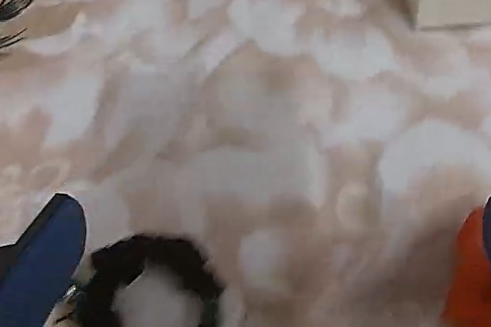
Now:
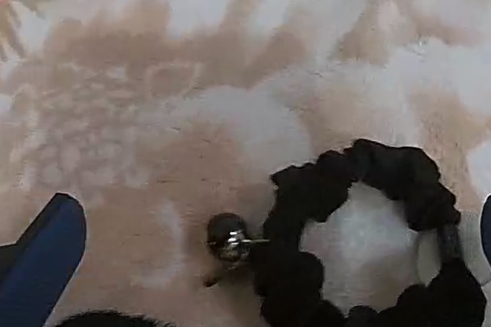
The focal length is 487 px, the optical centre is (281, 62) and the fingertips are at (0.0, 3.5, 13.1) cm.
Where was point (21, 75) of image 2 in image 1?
out of view
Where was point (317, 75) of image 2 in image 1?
[143, 174]
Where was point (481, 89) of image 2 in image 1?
[262, 188]
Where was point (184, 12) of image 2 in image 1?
[60, 122]
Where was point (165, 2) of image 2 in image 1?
[47, 114]
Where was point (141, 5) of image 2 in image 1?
[31, 117]
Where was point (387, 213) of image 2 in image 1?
[173, 282]
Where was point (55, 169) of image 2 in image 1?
out of view
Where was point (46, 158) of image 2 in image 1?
out of view
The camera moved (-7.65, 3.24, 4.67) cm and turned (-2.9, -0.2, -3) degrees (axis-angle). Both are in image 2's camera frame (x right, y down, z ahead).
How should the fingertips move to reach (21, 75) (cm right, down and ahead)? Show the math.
Same point in image 1: out of view, so can't triangulate
Depth by eye ≈ 17.3 cm
Right of the camera ≈ -10.3 cm
Down from the camera ≈ 0.5 cm
Offset = (right, down, depth) − fingertips = (-10.3, 0.5, 17.3) − (0.0, 3.5, 13.1) = (-10.3, -3.0, 4.2) cm
Is that point where the fingertips would close? no
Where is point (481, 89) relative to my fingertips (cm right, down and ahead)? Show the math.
Same point in image 1: (262, 188)
Lens distortion: large, but it mostly cancels out here
Without the rotation = (262, 188) rotated by (2.9, 0.2, 3) degrees = (258, 161)
Disparity in x = 258 − 481 = -223 px
Pixels from centre = 258 − 281 = -23 px
Depth = (focal length × move right − pixels from centre × move ahead) / disparity = (487 × (-7.65) − (-23) × 4.67) / (-223) = (-3725.55 − (-107.41)) / (-223) = -3618.14 / (-223) = 16.2 cm
Right of the camera ≈ 7.1 cm
Down from the camera ≈ 1.0 cm
Offset = (right, down, depth) − fingertips = (7.1, 1.0, 16.2) − (0.0, 3.5, 13.1) = (7.1, -2.5, 3.1) cm
Is that point where the fingertips would close? no
